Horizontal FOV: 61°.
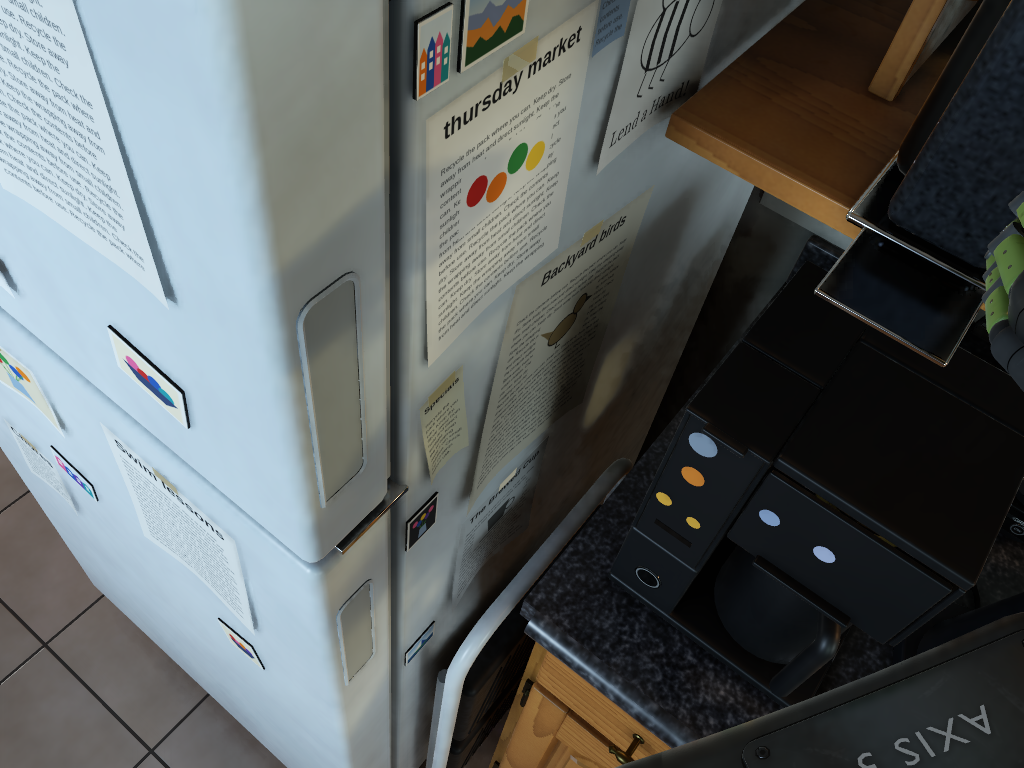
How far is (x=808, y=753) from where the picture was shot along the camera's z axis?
24.5cm

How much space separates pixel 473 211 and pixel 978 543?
17.55 inches

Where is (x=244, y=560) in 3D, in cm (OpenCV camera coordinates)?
(-23.0, 15.2, 74.3)

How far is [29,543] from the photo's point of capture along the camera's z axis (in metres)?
1.842

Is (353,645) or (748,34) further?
(353,645)

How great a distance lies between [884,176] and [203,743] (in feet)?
5.165

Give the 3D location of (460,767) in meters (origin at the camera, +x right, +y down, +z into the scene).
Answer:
(-0.087, 0.649, 1.464)

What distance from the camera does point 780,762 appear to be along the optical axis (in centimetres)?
24.5

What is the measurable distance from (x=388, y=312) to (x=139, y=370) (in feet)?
0.611

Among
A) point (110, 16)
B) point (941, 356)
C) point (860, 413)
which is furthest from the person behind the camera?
point (860, 413)

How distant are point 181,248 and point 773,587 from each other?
0.617 metres

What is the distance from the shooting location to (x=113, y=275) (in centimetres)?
50.2

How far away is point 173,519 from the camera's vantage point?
2.687 feet

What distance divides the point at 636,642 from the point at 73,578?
1385mm

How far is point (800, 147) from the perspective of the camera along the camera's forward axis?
2.111ft

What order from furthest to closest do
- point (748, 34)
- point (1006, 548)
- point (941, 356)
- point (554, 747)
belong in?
point (554, 747) → point (1006, 548) → point (748, 34) → point (941, 356)

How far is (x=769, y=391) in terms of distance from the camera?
0.702 metres

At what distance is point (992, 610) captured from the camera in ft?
2.726

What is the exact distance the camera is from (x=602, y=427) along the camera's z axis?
4.010ft

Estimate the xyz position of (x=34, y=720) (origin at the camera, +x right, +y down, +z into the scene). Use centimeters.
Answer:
(-90.4, 63.7, 163.8)

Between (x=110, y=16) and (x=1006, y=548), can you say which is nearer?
(x=110, y=16)

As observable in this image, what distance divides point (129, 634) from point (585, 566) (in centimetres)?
120.7

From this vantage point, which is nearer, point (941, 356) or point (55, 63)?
point (55, 63)
